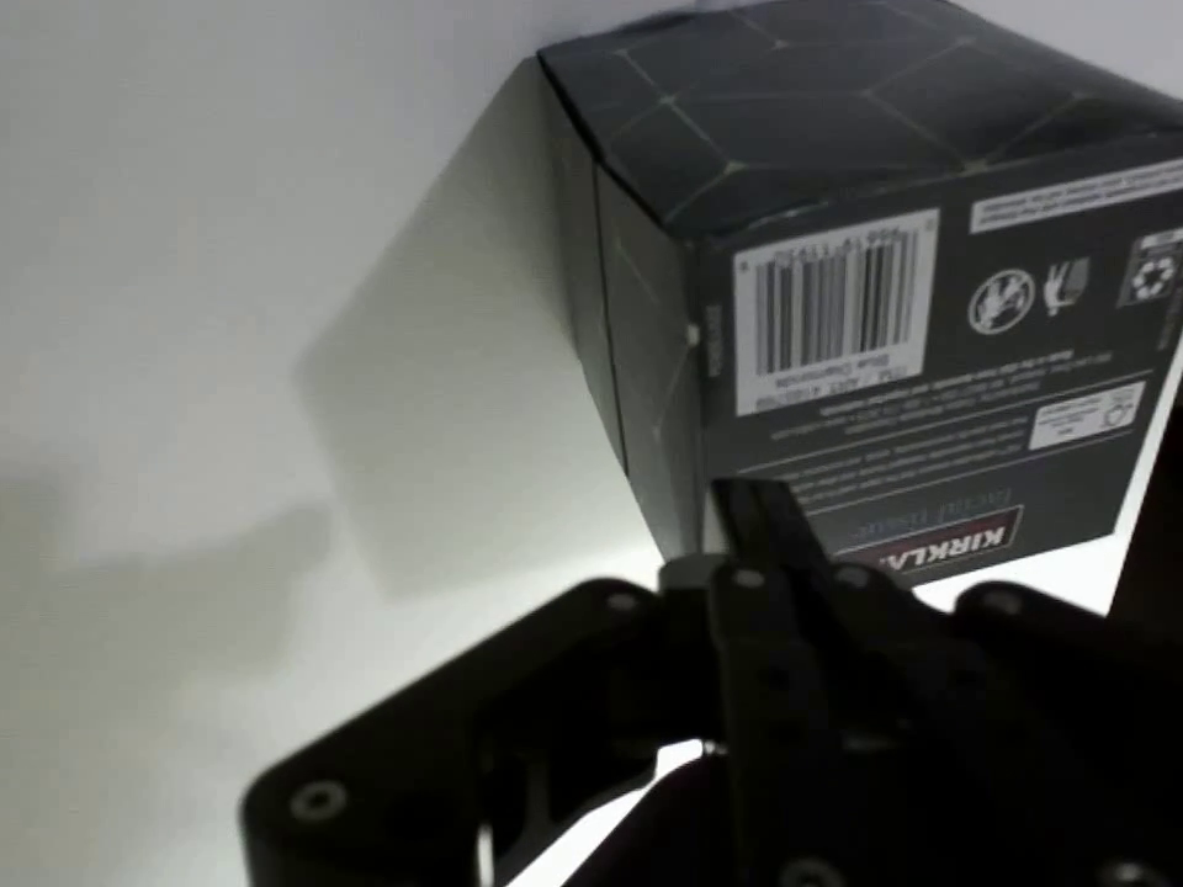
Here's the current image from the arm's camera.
Prompt: If the column index for the small kirkland label near (1023,207) were accidentally copied from the barcode label near (837,285), would it be too small or too large, with columns numbered left to right?
Response: too small

Prompt: If a grasp were aimed at the exact centre of this view, on which side of the Kirkland box near (892,211) would the gripper close, left or right?
Response: left

Prompt: On the horizontal interval spanning the centers of the barcode label near (837,285) and the small kirkland label near (1023,207), which end, right or left, is the barcode label near (837,285) at?
Response: left

Prompt: If this photo were rotated a quarter turn anticlockwise, which part would the Kirkland box near (892,211) end up in, top or bottom?
Response: top

